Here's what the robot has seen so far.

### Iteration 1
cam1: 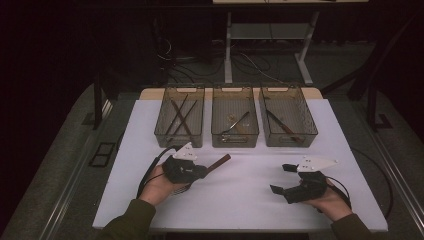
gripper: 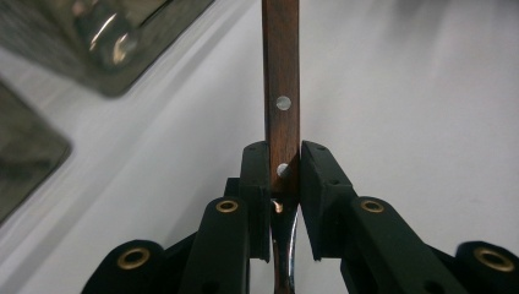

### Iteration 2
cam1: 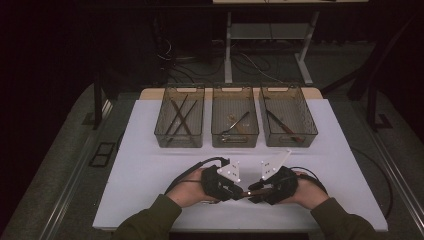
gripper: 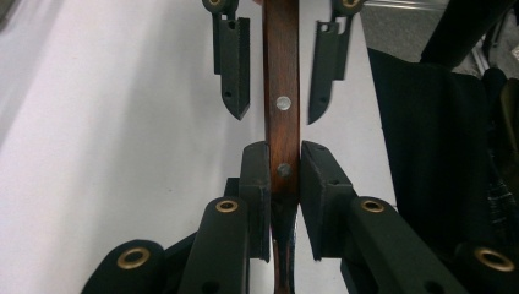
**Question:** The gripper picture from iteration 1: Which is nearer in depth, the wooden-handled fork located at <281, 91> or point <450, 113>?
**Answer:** The wooden-handled fork located at <281, 91>, I think.

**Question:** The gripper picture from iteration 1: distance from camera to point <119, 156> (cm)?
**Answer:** Depth: 16.0 cm.

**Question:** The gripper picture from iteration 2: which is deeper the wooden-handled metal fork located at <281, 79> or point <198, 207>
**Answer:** My answer is point <198, 207>.

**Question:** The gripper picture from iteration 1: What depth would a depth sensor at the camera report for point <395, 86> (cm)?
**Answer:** That's 20.1 cm.

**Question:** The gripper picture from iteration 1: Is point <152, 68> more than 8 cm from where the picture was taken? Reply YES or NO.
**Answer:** YES

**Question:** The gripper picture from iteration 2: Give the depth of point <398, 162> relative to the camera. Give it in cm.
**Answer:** Roughly 22.6 cm.

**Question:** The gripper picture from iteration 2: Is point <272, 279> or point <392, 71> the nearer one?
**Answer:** Should be point <272, 279>.

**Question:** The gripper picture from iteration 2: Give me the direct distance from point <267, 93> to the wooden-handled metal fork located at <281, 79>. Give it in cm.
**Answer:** Around 0.7 cm, point to point.

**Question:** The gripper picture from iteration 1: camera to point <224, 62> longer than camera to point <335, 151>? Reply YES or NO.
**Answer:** YES

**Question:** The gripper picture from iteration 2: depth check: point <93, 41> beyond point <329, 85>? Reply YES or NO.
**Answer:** YES

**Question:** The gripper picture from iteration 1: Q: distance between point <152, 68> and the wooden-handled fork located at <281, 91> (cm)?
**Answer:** Straight line: 13.8 cm.

